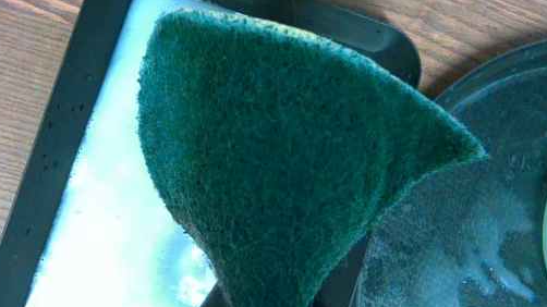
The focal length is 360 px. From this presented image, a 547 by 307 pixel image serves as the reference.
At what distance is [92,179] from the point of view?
214 mm

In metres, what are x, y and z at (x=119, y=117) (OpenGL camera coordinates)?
(-0.096, 0.023, -0.218)

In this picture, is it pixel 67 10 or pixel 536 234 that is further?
pixel 536 234

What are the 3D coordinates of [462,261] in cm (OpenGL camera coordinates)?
(12.9, -7.4, -24.2)

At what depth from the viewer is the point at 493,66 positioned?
23.8 cm

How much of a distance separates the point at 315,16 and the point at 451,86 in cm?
10.2

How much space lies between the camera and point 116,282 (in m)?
0.214

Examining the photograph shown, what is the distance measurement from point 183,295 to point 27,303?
92mm

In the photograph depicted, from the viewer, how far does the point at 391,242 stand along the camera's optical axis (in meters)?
0.236

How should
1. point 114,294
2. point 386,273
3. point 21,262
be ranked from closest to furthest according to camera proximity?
point 21,262, point 114,294, point 386,273

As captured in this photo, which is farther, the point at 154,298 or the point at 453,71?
the point at 453,71

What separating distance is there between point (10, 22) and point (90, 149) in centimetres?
9.5

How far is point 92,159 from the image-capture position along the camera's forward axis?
0.214m

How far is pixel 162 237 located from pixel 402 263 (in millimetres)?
158

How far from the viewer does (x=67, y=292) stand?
209mm

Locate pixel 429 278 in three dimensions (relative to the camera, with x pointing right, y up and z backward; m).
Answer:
(0.105, -0.084, -0.239)

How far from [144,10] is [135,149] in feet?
0.288

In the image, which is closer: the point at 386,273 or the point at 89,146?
the point at 89,146

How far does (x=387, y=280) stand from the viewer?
236 millimetres

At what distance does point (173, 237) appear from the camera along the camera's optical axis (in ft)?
0.720

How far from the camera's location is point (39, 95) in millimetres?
217

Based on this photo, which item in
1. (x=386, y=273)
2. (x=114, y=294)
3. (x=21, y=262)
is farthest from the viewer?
(x=386, y=273)

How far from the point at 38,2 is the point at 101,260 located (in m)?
0.167
